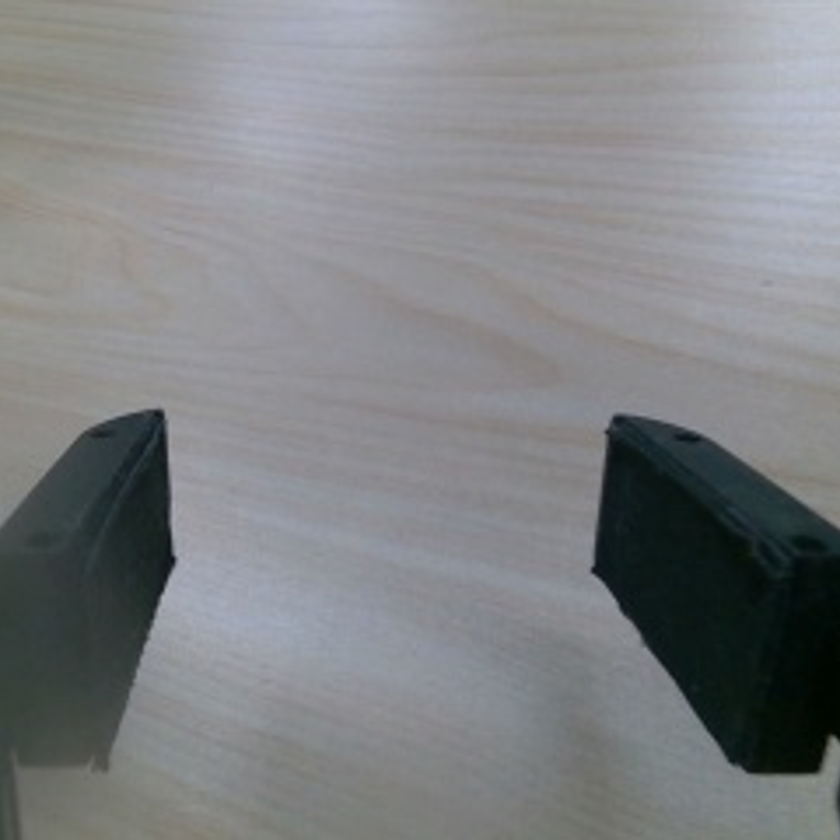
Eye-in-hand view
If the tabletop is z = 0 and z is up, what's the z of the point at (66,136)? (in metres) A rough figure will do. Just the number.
0.00
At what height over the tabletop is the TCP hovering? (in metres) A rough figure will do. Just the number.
0.04
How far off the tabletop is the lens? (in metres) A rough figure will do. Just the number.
0.13
